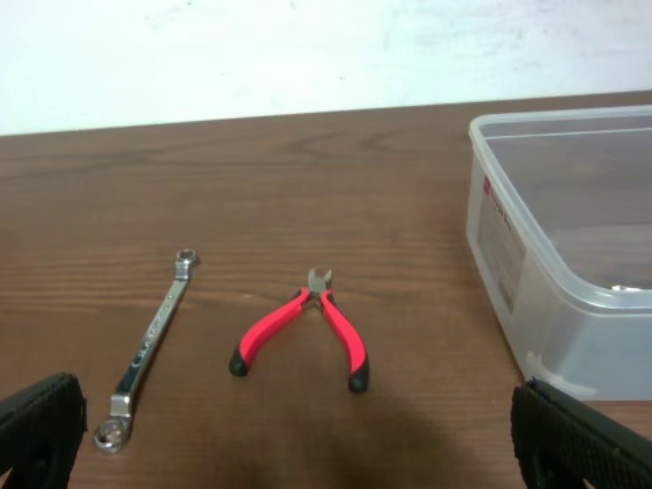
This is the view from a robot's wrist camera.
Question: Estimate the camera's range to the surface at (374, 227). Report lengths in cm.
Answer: 40

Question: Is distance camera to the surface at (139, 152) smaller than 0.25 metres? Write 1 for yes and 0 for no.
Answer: 0

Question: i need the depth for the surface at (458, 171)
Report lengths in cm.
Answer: 47

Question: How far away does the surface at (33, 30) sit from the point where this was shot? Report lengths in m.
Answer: 0.52

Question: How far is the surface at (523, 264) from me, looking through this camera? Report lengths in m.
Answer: 0.25

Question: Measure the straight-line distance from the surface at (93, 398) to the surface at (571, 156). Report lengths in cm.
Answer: 38

